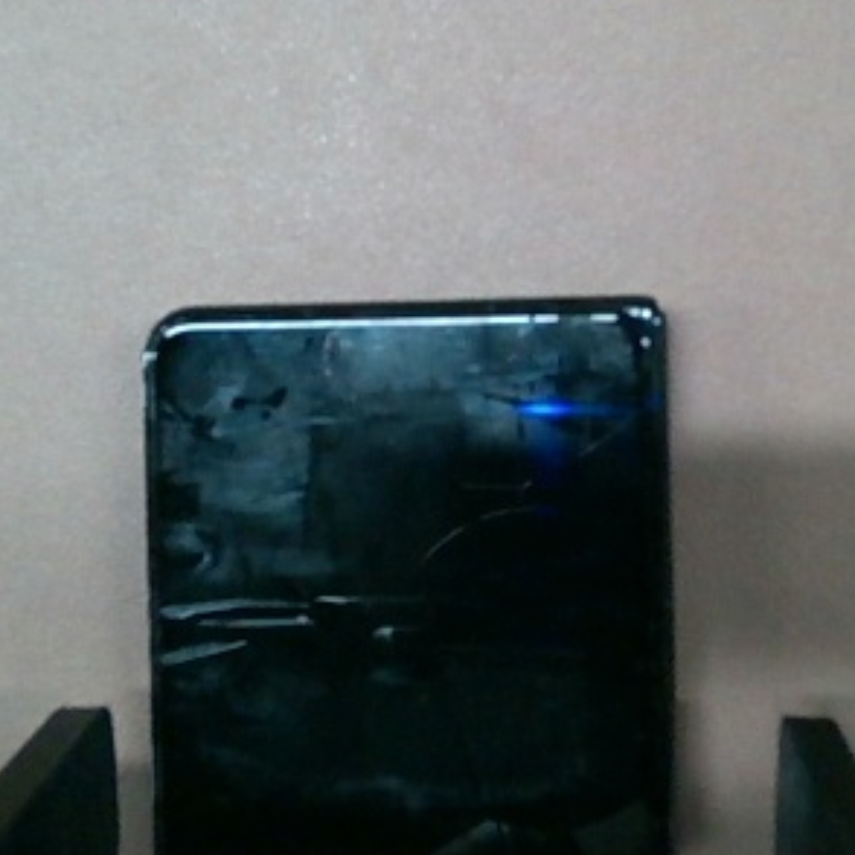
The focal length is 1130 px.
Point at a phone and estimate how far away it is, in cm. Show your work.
Position in the image: (411, 530)
Edge pixels: (151, 670), (669, 661)
Size in the image = sqrt((669 - 151)**2 + (670 - 661)**2) = 518 px
Real size ~ 6.9 cm
Distance from the camera = focal length * real size / size in the image = 1130 * 6.9 / 518 = 15.1 cm
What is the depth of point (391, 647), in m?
0.15
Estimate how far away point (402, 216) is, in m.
0.16
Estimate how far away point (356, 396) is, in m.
0.15
